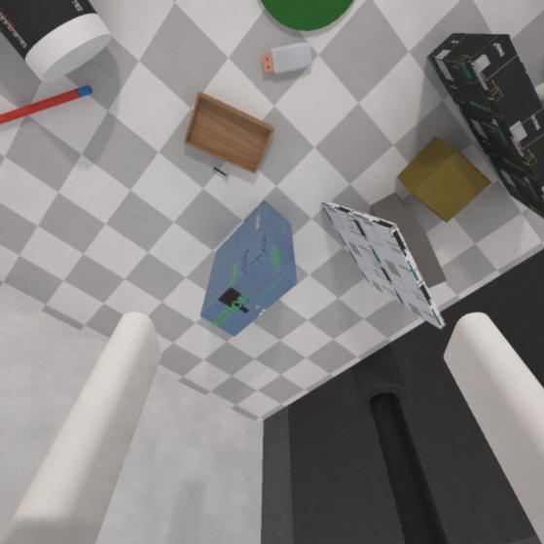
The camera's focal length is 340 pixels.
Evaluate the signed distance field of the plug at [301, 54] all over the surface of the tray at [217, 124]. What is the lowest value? Around 4.0 cm
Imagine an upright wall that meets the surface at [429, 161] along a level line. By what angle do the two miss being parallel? Around 0°
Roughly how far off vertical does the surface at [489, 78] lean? Around 90°
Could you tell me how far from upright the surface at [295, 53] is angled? Around 90°
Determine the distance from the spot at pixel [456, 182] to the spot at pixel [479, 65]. Around 11.0 cm
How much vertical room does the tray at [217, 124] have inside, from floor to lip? Around 0.8 cm
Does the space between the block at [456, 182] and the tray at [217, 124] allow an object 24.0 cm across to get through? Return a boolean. False
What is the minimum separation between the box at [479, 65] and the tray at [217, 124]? Around 15.2 cm
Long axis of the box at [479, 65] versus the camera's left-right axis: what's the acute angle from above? Around 46°
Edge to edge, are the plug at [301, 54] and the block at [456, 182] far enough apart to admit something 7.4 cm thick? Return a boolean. True
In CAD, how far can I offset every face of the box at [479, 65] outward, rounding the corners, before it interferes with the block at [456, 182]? Around 1.9 cm
